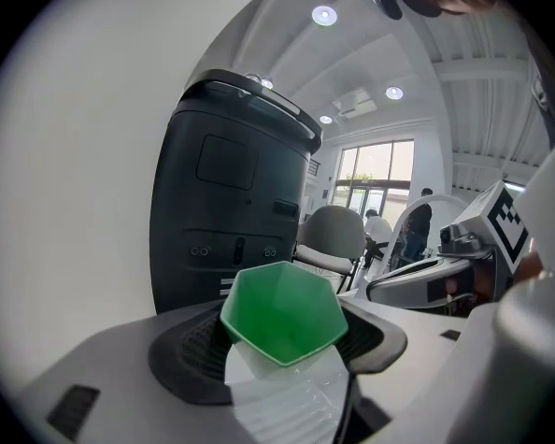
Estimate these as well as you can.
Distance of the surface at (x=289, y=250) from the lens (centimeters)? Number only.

55

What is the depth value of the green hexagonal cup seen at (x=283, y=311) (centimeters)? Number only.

11

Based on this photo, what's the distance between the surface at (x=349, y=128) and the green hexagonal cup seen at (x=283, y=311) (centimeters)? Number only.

672

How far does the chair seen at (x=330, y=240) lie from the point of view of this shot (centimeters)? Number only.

73

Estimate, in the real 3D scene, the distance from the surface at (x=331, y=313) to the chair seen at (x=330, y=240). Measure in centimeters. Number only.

69

